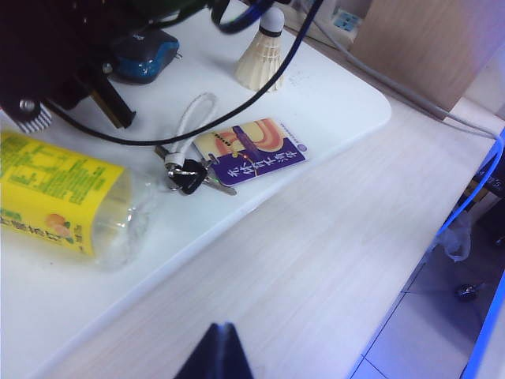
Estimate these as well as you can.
Image-frame vertical shift to point the jaws at the white feather shuttlecock	up
the white feather shuttlecock left/right from fingers (cm; positive means right)	0.7
fingertip plane to the white feather shuttlecock (cm)	36.1
